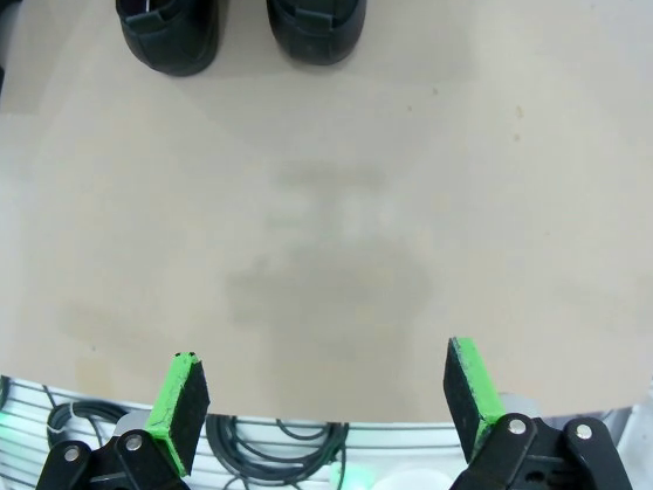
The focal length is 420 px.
please estimate depth for the spot at pixel <499, 103>
33.3cm.
Measure the spot at pixel <513, 278> to the spot at pixel <159, 343>, straight line.
31.9cm.
How far off is the spot at pixel <130, 20> from whoever took this picture?
23.0cm.
Looking at this photo, what's the depth of the spot at pixel <123, 195>?
33.9cm.
Distance from the spot at pixel <130, 20> to the spot at pixel <125, 136>?
12.4cm.
